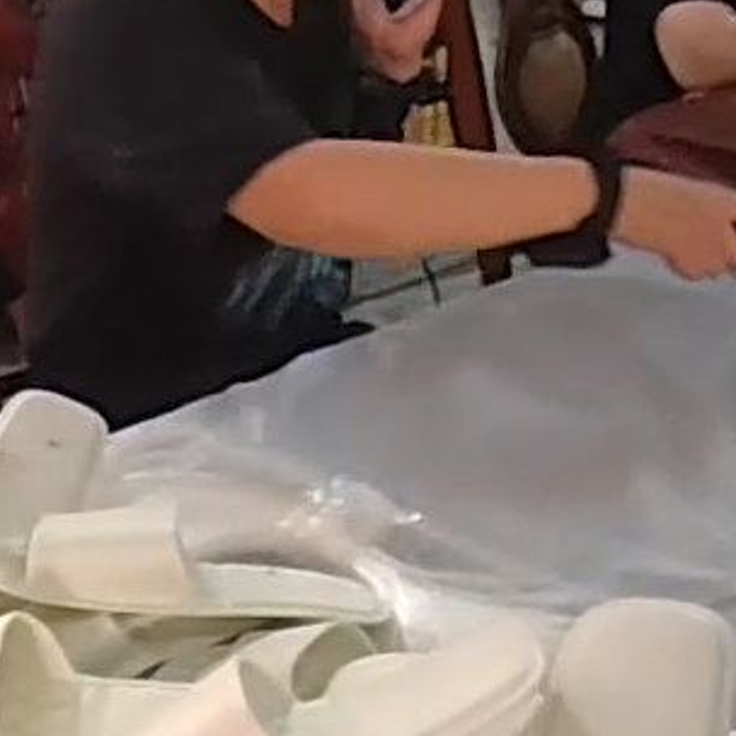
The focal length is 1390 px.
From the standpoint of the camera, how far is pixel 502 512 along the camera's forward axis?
3.074 feet

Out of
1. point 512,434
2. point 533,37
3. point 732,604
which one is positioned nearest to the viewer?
point 732,604

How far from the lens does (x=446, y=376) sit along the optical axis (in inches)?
44.66

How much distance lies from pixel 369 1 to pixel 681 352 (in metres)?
0.436

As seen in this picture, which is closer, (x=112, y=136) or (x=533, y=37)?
(x=112, y=136)

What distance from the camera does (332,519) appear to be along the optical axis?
89.5 cm

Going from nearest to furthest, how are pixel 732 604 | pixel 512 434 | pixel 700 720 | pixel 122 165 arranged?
pixel 700 720, pixel 732 604, pixel 512 434, pixel 122 165

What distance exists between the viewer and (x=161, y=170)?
124.8 cm

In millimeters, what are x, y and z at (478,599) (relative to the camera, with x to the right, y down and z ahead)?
(66, 139, 834)

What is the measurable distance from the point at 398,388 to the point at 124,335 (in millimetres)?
299

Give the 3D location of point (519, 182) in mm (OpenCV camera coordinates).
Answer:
(109, -134, 1052)

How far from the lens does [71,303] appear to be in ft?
4.240

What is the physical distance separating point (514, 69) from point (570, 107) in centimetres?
8.8

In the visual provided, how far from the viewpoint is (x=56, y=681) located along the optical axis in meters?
0.712

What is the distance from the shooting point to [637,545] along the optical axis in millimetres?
884

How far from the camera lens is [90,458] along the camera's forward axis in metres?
0.953

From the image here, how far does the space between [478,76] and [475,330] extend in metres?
0.651

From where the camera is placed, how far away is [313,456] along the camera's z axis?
103.9 centimetres

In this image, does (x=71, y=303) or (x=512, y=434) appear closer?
(x=512, y=434)

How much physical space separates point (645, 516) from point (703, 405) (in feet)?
0.545

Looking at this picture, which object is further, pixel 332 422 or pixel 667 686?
pixel 332 422

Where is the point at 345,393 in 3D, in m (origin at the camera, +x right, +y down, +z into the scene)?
(-0.019, 0.021, 1.130)

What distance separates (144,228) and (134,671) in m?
0.560
